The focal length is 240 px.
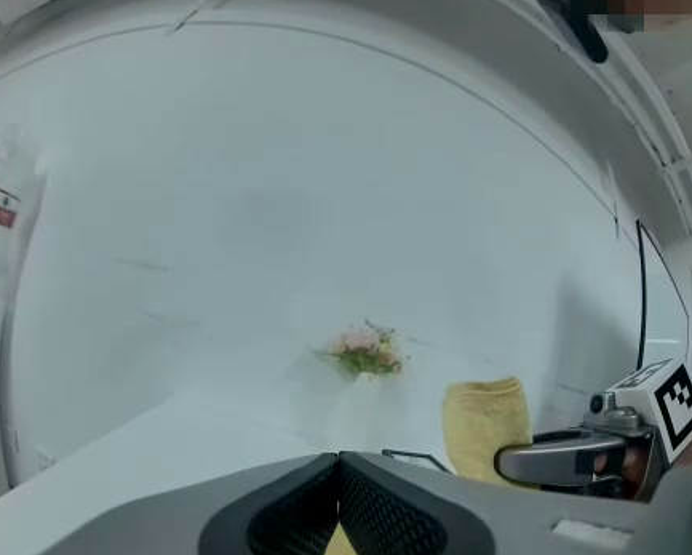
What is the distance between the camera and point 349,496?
74mm

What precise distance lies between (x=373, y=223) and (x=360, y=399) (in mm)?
444

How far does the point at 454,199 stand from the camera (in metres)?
0.732

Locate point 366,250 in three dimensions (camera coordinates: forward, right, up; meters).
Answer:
(0.633, 0.054, 0.071)

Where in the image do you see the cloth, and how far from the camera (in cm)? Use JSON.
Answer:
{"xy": [486, 424], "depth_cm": 15.2}

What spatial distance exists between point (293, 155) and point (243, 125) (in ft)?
0.631

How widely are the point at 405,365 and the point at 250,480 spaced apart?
57.8 centimetres

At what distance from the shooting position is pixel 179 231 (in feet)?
1.822

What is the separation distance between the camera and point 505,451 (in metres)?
0.134

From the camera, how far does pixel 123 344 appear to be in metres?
0.462

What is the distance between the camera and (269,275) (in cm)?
57.2

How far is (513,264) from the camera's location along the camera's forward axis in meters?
0.735

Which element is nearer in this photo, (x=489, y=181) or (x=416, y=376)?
(x=416, y=376)

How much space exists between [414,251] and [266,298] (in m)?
0.408

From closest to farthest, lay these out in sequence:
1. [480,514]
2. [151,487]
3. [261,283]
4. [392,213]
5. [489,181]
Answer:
[480,514] < [151,487] < [261,283] < [392,213] < [489,181]

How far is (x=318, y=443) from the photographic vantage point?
0.475 metres

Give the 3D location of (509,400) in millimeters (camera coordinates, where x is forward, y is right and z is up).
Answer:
(153, 130, -91)

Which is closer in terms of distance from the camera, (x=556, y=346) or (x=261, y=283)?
(x=261, y=283)
